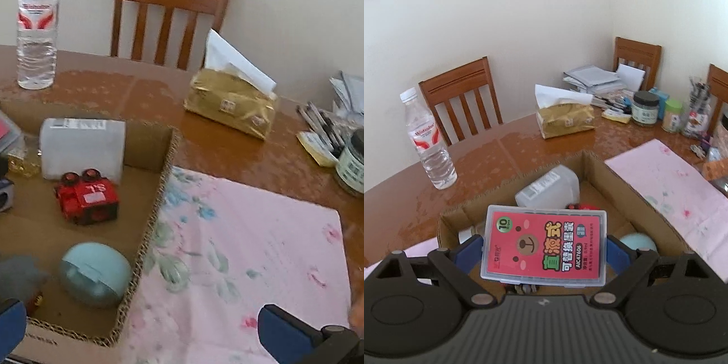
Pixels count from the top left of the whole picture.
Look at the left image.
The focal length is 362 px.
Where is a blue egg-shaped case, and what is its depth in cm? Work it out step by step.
Location: (95, 274)
Edge pixels: (81, 301), (107, 245)
Size in the image = √((107 - 81)² + (301 - 245)²) = 62 px
Actual size ≈ 5.0 cm
Distance = focal length · actual size / size in the image = 362 · 5.0 / 62 = 29.2 cm
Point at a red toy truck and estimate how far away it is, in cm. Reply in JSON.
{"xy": [88, 197], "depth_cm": 32.4}
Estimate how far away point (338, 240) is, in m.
0.39
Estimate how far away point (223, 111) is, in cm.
50.3
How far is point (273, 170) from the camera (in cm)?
46.2
